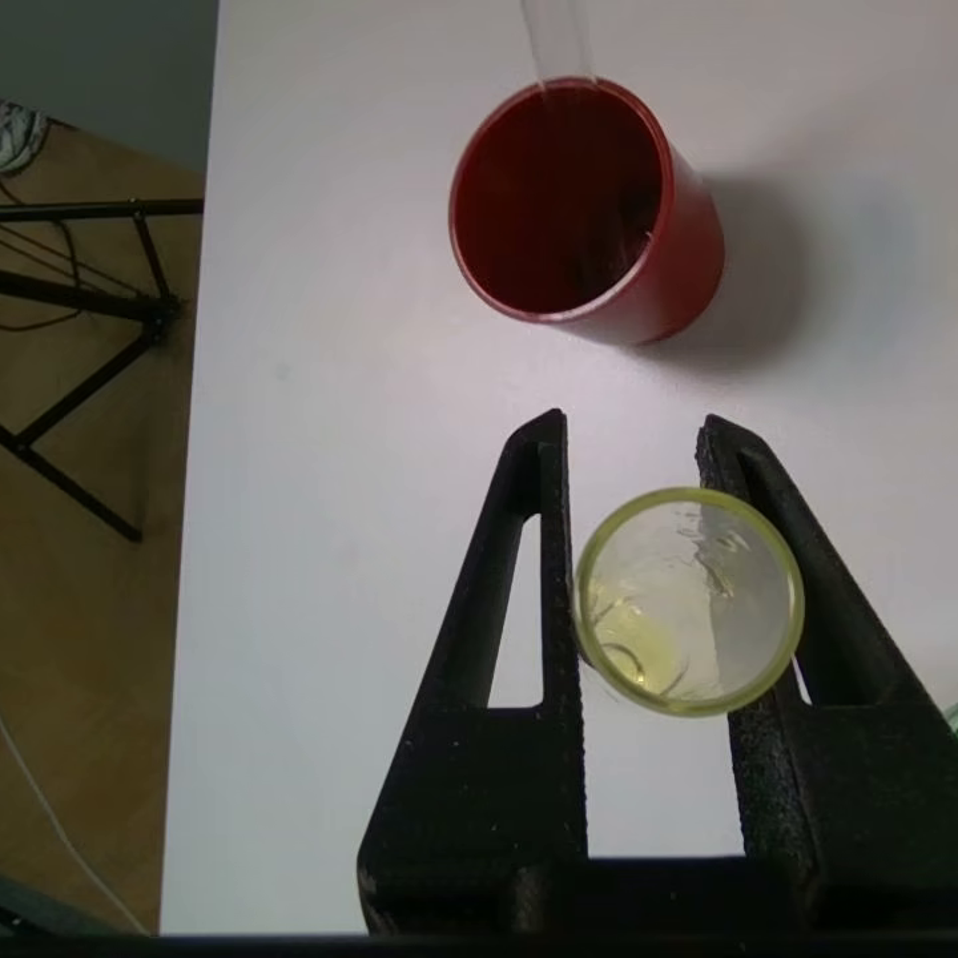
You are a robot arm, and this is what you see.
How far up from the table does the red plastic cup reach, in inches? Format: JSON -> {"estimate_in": 3.7}
